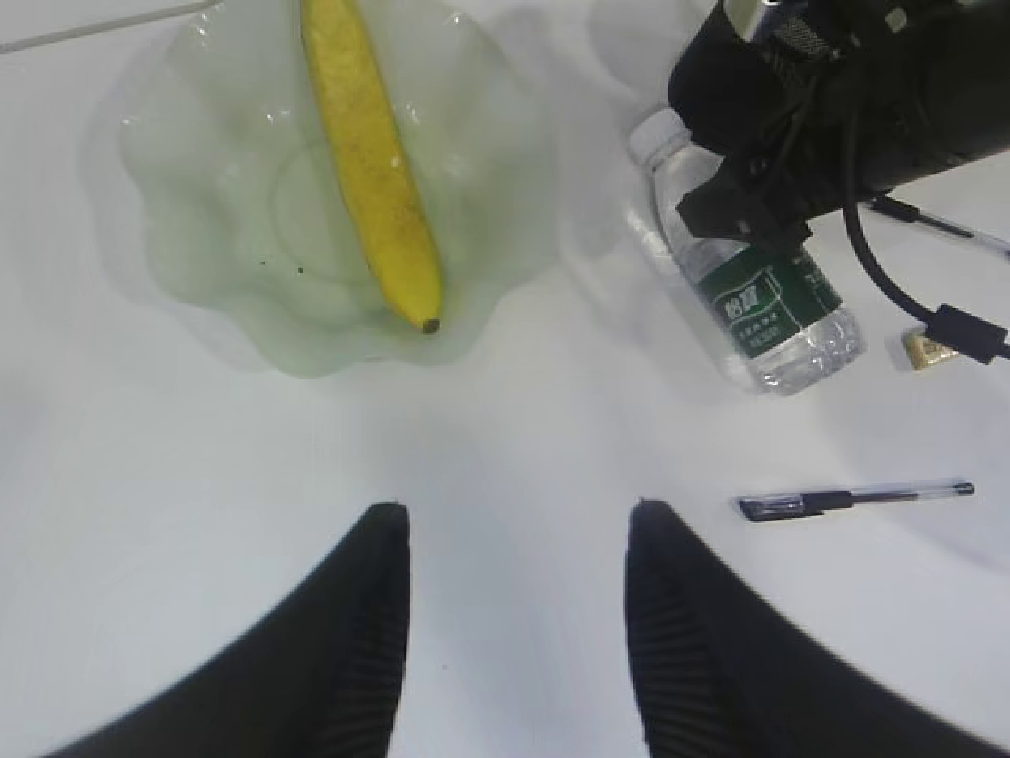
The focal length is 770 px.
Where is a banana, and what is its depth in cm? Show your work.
Location: (373, 158)
Opposite edges: (337, 176), (405, 154)
Size in pixels = √((405 - 337)² + (176 - 154)²) = 71 px
Real size ≈ 3.8 cm
Depth = focal length × real size / size in pixels = 770 × 3.8 / 71 = 41.2 cm
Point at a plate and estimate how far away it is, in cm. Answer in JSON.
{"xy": [205, 221], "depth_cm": 40.1}
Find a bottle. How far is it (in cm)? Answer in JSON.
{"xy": [759, 292], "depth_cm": 42.3}
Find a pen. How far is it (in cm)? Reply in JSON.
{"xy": [852, 499], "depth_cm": 45.5}
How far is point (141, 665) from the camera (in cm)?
36.8
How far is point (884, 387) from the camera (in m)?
0.48
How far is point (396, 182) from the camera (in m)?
0.41
